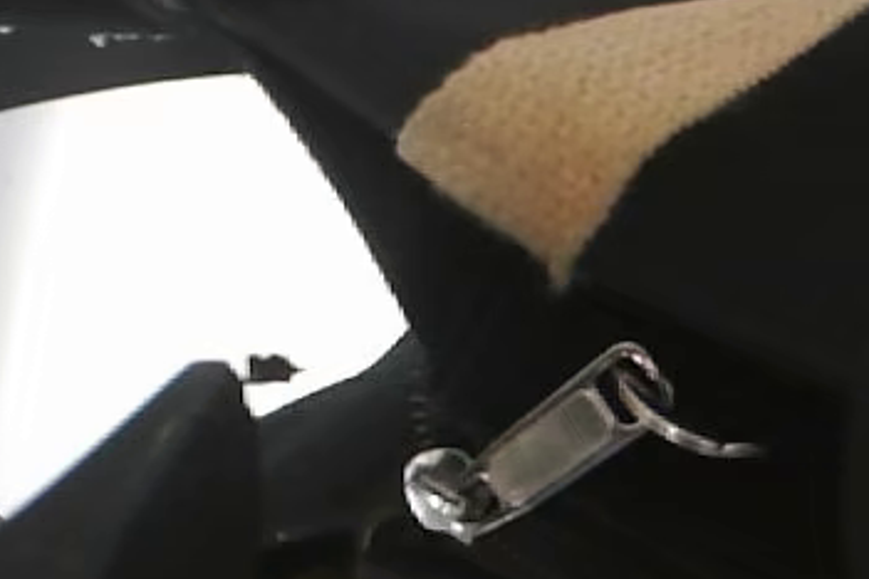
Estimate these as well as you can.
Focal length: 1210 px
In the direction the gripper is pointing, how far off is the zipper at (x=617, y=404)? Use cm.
1.2 cm

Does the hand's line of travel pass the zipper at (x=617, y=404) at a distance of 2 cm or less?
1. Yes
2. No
1. Yes

